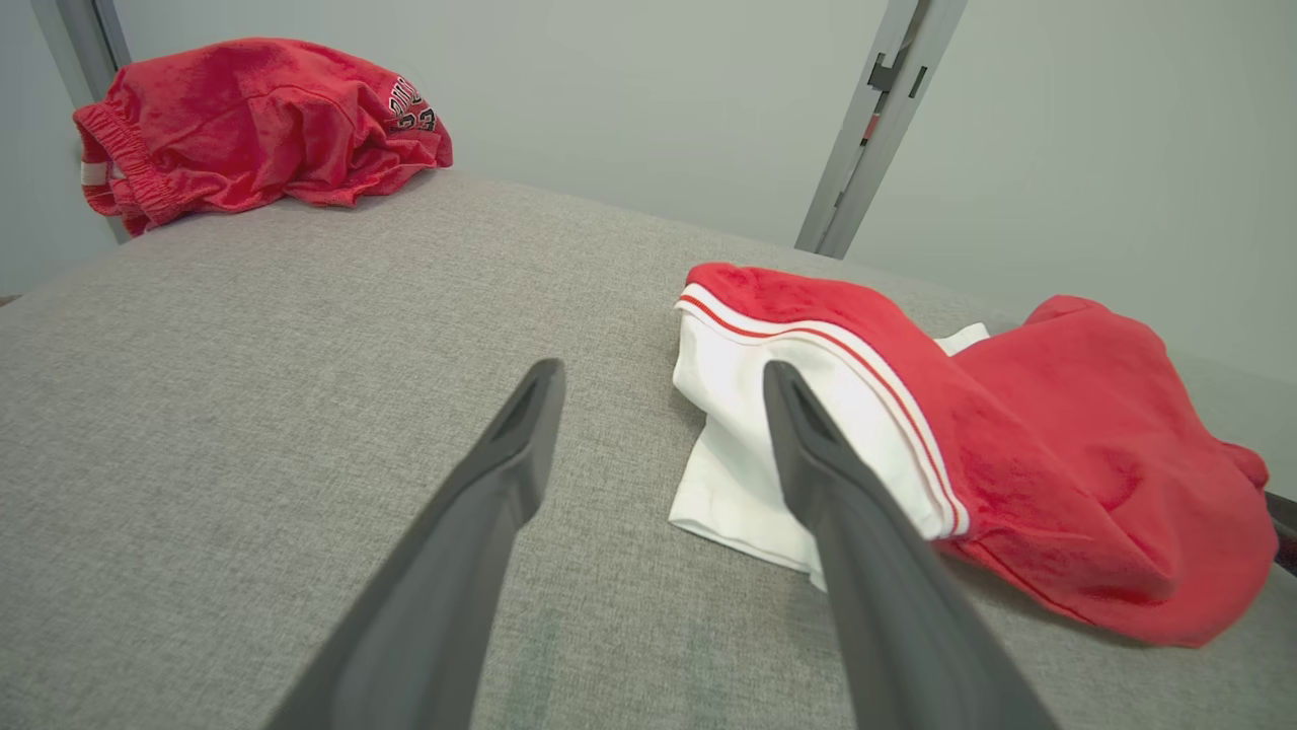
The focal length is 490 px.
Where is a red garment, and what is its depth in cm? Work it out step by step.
Position in the image: (254, 120)
Edges: (249, 38), (271, 201)
Size in pixels = sqrt((271 - 249)**2 + (201 - 38)**2) = 164 px
Real size ~ 9.7 cm
Distance from the camera = focal length * real size / size in pixels = 490 * 9.7 / 164 = 29.0 cm
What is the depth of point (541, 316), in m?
0.262
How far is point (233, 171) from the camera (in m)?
0.310
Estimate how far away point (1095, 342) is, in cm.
26.8
